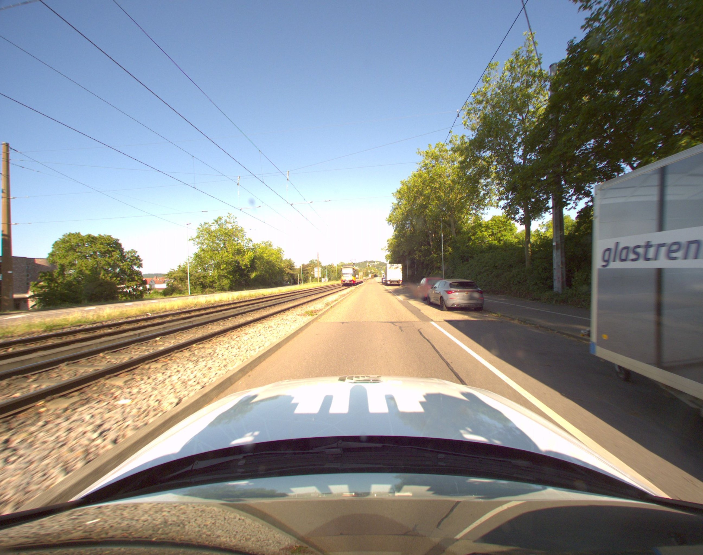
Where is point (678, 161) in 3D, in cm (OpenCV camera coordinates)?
(294, -103, 240)

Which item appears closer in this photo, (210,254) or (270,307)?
(270,307)

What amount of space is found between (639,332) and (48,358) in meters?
9.17

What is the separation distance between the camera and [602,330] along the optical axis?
10.7 ft

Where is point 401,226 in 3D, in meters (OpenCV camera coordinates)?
(8.90, -9.73, 52.24)

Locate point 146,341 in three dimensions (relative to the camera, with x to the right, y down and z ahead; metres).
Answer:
(-5.09, 1.56, 6.38)

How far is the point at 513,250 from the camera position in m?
19.3

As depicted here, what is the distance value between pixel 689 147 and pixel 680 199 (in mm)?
435

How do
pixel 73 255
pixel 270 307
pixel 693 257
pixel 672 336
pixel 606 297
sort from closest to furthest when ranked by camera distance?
pixel 693 257, pixel 672 336, pixel 606 297, pixel 270 307, pixel 73 255

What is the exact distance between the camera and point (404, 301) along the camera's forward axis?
16220 millimetres

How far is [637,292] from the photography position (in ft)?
9.15

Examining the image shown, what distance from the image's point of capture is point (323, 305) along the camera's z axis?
45.7ft

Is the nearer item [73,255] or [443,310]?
[443,310]

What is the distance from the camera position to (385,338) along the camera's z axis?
21.5 ft

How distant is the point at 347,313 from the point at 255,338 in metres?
5.26

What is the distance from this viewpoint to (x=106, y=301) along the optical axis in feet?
84.7

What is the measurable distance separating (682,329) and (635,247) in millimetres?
902

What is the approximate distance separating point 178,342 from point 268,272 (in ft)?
252

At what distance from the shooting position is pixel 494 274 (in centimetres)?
1871

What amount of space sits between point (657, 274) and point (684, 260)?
0.83ft

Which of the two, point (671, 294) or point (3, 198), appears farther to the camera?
point (3, 198)

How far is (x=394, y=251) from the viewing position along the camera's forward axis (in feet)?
241

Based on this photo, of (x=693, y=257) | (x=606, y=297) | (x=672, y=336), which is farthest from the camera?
(x=606, y=297)
